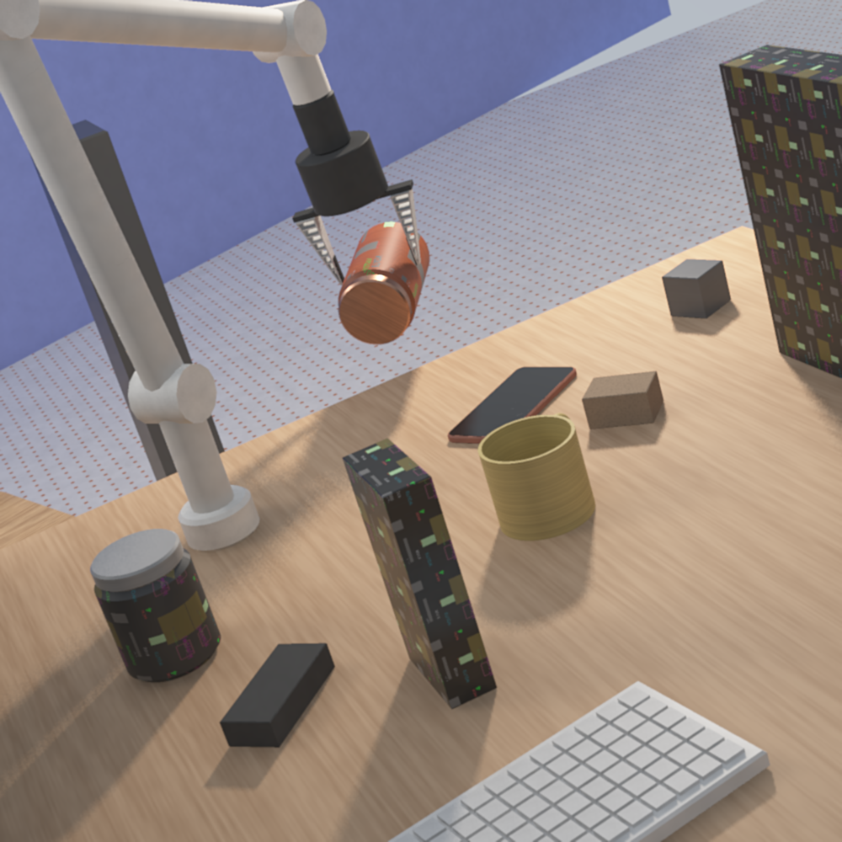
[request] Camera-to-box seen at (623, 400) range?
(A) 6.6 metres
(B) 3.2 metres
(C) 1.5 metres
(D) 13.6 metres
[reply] (C) 1.5 metres
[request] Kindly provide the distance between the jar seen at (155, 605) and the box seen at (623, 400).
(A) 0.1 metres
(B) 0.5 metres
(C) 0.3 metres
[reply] (B) 0.5 metres
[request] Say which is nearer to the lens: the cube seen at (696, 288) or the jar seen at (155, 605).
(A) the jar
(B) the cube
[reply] (A) the jar
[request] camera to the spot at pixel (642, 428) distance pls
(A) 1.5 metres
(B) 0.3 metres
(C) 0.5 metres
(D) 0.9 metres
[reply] (A) 1.5 metres
